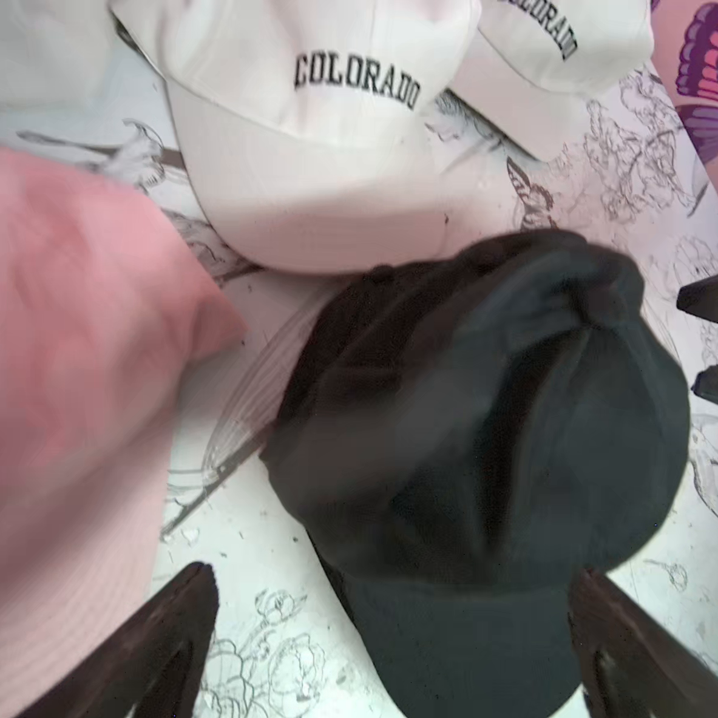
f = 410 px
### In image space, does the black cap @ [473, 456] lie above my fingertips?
Yes.

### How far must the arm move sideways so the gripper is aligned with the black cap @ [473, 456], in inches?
It's 1.0 inches right.

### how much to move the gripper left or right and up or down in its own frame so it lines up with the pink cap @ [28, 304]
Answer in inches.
It's 5.3 inches left and 1.4 inches up.

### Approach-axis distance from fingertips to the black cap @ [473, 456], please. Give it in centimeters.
Close to 4.3 centimeters.

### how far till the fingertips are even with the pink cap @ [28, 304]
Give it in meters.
Still 0.080 meters.

